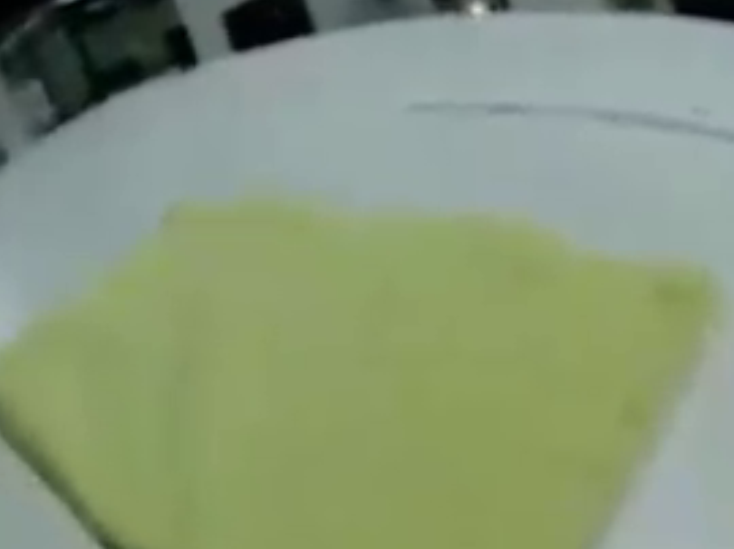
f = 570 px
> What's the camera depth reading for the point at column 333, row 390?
21.3 centimeters
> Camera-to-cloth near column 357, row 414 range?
19.9 centimeters
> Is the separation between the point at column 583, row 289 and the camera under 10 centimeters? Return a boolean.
false
